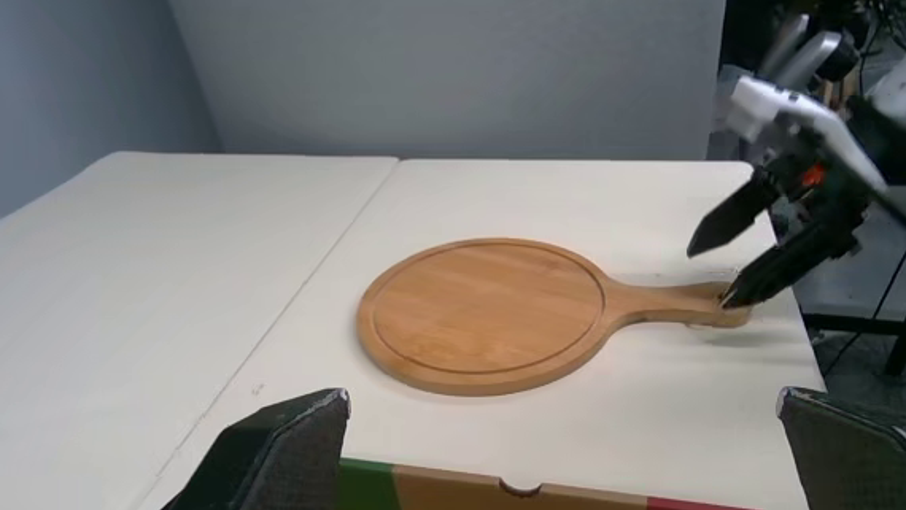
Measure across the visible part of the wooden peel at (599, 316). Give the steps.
Real size ≈ 27.9 cm
Edge pixels: (358, 316), (747, 316)
Apparent size = 747 − 358 = 389 px
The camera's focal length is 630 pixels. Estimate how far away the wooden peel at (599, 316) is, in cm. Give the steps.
Distance from the camera = focal length × real size ÷ apparent size = 630 × 27.9 ÷ 389 = 45.2 cm
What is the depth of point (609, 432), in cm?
36.8
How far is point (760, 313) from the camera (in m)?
0.448
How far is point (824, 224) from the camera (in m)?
0.369
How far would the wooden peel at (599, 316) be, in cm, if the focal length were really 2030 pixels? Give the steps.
Distance from the camera = focal length × real size ÷ apparent size = 2030 × 27.9 ÷ 389 = 145.6 cm
